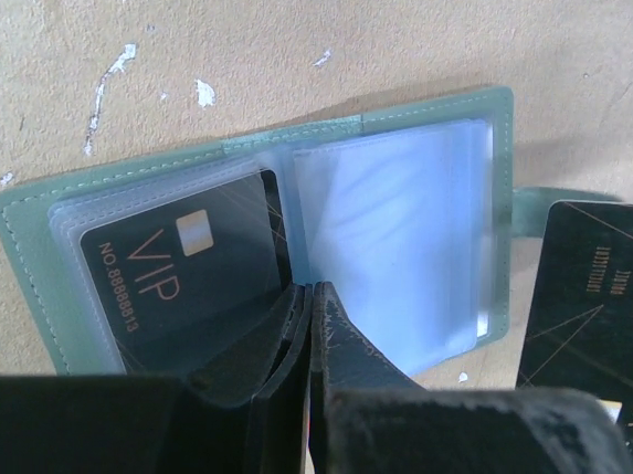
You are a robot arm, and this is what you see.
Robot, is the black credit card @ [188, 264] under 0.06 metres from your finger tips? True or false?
True

